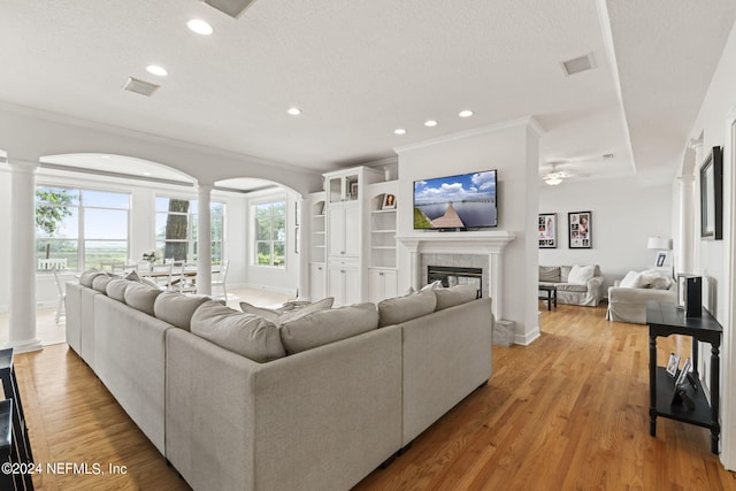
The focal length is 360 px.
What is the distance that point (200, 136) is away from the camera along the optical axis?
4840 millimetres

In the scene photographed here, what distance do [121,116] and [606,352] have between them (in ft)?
19.8

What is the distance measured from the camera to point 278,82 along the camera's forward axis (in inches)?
126

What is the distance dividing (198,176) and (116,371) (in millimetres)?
3532

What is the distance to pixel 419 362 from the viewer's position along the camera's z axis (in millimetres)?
2123

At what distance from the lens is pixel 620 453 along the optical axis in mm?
2047

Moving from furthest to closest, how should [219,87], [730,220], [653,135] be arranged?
[653,135]
[219,87]
[730,220]

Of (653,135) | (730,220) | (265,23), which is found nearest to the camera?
(730,220)

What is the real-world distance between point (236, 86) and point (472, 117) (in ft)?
8.30

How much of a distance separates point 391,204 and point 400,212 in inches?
18.0

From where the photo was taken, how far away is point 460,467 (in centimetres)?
190

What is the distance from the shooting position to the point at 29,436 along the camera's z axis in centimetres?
223

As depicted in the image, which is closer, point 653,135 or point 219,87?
point 219,87

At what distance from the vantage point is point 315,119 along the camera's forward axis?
4.17 meters

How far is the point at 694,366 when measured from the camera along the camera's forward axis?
9.61ft

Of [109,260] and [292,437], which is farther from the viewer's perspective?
[109,260]

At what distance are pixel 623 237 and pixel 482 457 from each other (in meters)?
7.01

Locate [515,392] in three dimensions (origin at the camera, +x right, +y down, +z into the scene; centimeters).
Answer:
(118, 118, 286)

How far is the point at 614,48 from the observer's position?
7.22 feet

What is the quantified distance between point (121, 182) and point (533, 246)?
25.9 feet

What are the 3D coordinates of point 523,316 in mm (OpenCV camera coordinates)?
(1833, 839, 4195)

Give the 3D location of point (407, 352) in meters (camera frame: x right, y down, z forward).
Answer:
(0.23, 0.61, 2.03)
